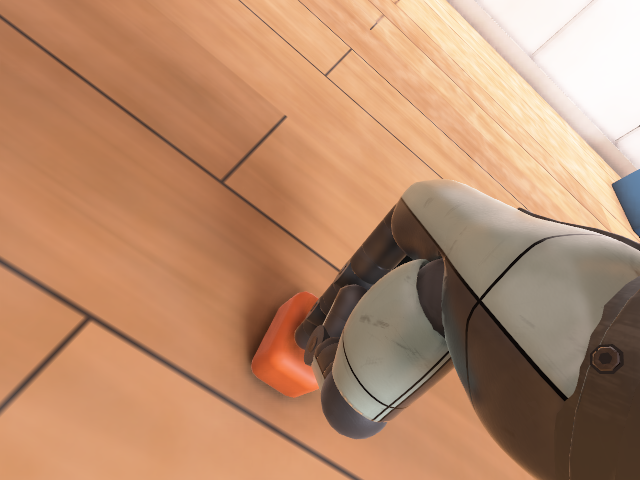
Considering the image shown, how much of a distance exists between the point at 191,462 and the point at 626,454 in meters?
0.173

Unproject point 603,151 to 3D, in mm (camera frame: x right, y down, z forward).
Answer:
(999, -312, 1241)

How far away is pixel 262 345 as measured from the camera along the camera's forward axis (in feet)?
0.635

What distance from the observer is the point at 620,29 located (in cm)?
103.3

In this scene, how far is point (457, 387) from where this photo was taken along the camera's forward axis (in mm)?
281

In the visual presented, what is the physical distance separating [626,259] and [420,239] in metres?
0.050

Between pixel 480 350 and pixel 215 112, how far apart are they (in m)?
0.276

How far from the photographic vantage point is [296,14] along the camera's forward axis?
0.458 metres

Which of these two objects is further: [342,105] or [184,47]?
[342,105]

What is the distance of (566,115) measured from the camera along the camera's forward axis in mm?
1207

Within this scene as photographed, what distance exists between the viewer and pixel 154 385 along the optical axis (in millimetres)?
168

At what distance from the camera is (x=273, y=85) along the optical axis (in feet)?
1.144

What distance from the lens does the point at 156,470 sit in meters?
0.153

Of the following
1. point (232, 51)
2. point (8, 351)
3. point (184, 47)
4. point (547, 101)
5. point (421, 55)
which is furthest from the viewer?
point (547, 101)

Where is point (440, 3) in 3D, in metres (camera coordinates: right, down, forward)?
(0.354, -0.694, 1.034)

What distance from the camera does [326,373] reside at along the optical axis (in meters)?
0.118

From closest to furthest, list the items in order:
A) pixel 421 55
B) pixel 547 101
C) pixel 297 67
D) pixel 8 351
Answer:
1. pixel 8 351
2. pixel 297 67
3. pixel 421 55
4. pixel 547 101

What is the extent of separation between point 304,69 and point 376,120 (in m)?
0.105

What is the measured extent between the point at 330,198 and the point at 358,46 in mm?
330

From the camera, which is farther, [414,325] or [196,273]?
[196,273]

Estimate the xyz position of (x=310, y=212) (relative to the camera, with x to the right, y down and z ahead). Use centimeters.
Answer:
(-0.8, -2.2, 28.7)

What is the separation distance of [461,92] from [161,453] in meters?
0.751
